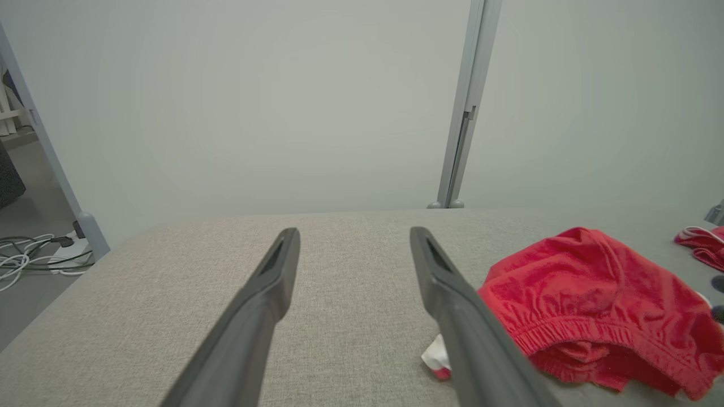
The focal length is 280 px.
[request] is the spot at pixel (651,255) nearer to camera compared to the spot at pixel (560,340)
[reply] No
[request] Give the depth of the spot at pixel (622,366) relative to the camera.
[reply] It's about 20.4 centimeters away.
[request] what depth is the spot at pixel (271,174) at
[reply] 72.4 centimeters from the camera.
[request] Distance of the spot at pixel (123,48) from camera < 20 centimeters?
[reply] No
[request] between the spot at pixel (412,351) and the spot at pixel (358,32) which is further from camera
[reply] The spot at pixel (358,32) is the more distant one.
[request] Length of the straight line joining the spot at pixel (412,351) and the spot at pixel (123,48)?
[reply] About 76.7 centimeters.
